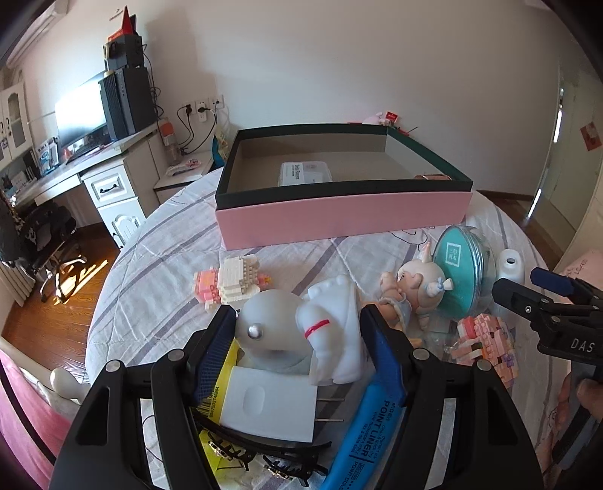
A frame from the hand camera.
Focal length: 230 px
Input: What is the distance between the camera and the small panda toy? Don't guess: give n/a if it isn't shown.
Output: n/a
